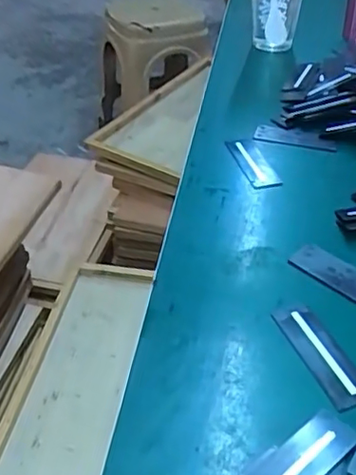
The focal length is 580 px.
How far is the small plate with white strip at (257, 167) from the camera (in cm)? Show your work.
Edges: (236, 140), (270, 187)
Real span ≈ 6.0 cm
Span in the image = √((270 − 236)² + (187 − 140)²) = 58 px
Depth = focal length × real span / span in the image = 580 × 6.0 / 58 = 60.0 cm
